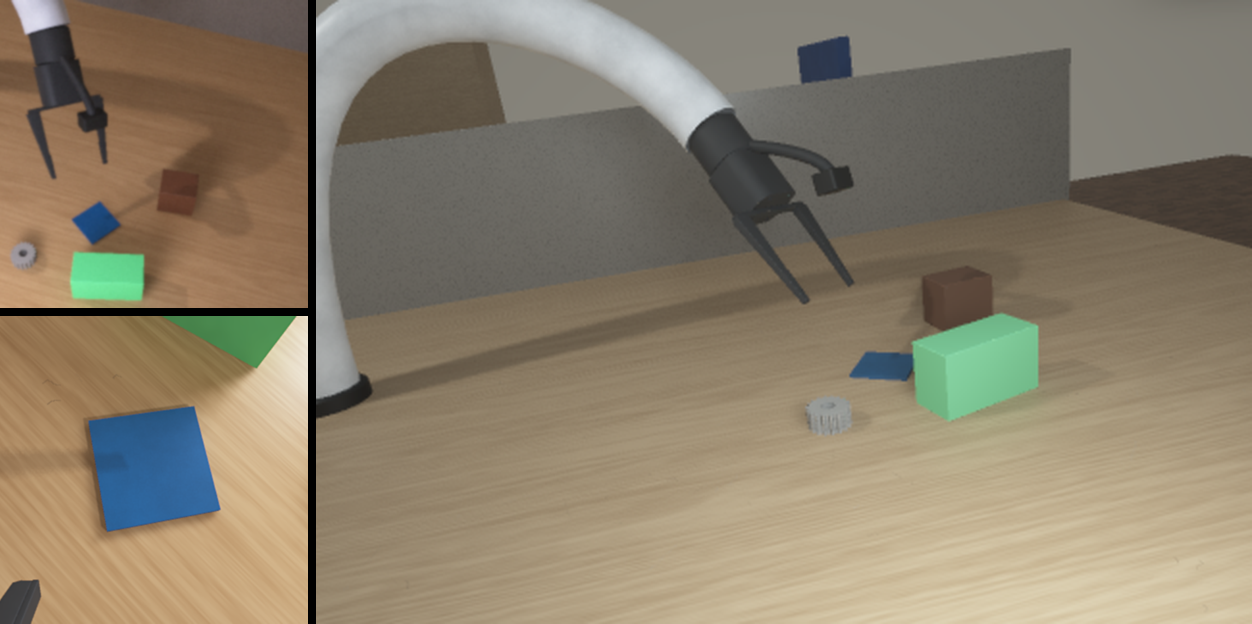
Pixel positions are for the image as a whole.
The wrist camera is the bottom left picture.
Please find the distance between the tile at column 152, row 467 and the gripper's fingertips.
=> 9.3 centimeters.
